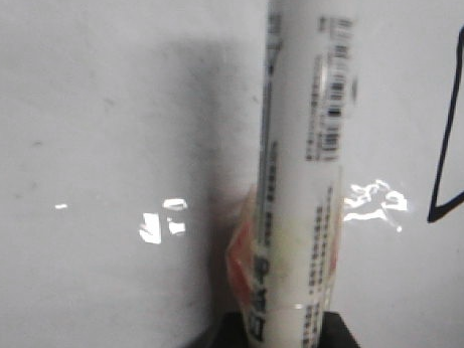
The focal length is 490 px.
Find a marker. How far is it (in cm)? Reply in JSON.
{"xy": [309, 79], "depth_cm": 8.4}
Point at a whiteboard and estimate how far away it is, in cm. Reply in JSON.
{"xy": [111, 108], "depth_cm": 10.9}
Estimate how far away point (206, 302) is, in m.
0.120
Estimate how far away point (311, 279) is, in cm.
9.6
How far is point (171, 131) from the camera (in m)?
0.116
